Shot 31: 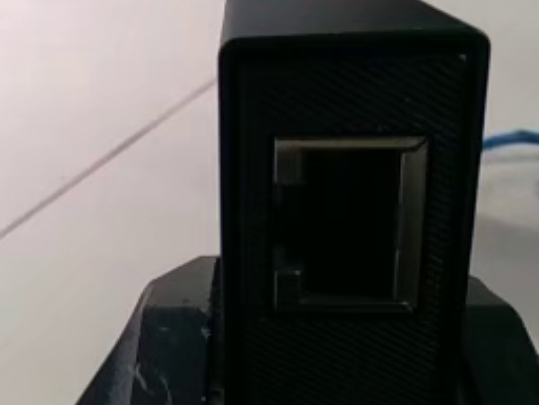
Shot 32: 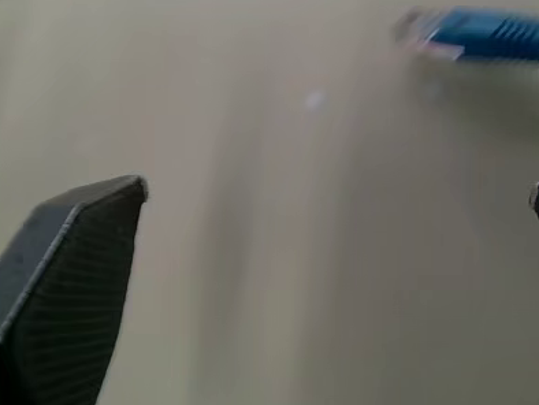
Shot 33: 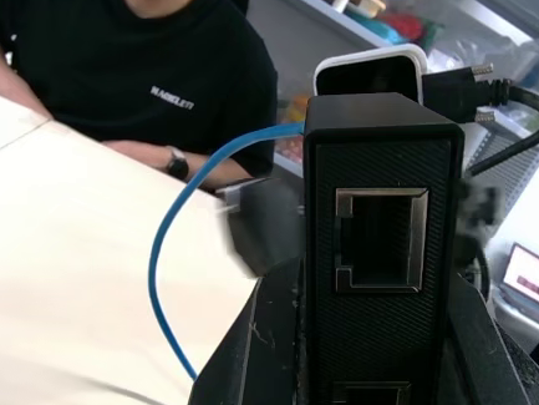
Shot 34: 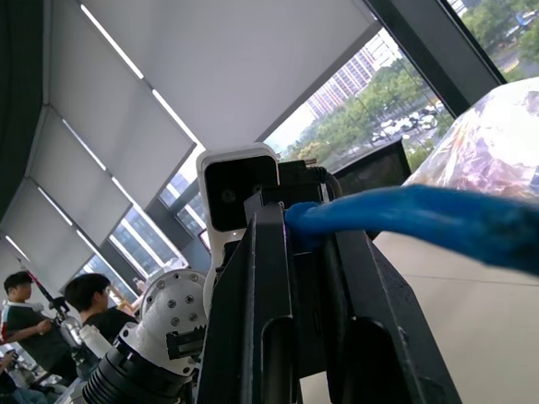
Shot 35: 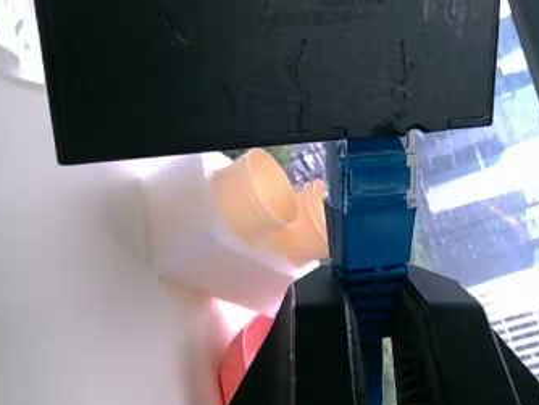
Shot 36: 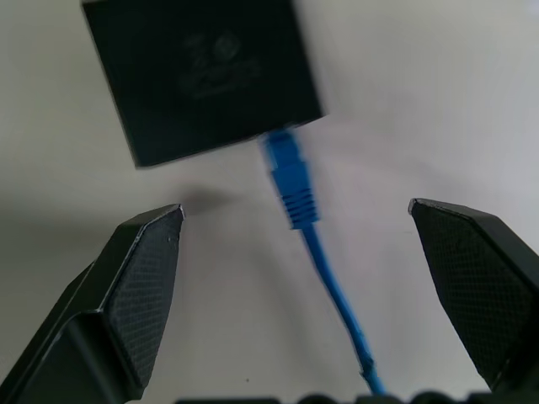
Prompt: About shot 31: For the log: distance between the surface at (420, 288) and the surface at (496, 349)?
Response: The surface at (420, 288) and the surface at (496, 349) sit about 1.1cm from each other.

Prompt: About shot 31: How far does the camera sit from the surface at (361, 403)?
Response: The depth of the surface at (361, 403) is 7.1cm.

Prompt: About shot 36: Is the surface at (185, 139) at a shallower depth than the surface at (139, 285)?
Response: no

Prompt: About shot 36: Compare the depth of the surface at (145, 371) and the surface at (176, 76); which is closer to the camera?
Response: Comparing the surface at (145, 371) with the surface at (176, 76), the nearer to the camera is the surface at (145, 371).

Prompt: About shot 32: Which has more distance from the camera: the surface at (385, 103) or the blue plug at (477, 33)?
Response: When the blue plug at (477, 33) and the surface at (385, 103) are compared by camera distance, the farther is the surface at (385, 103).

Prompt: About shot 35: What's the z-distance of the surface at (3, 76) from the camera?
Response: The camera is separated from the surface at (3, 76) by 36.8cm.

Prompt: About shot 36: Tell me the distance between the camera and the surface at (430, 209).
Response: The distance between the lens and the surface at (430, 209) is 9.2cm.

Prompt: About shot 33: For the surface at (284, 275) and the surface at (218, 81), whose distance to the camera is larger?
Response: From the camera's viewpoint, the farther of the surface at (284, 275) and the surface at (218, 81) is the surface at (218, 81).

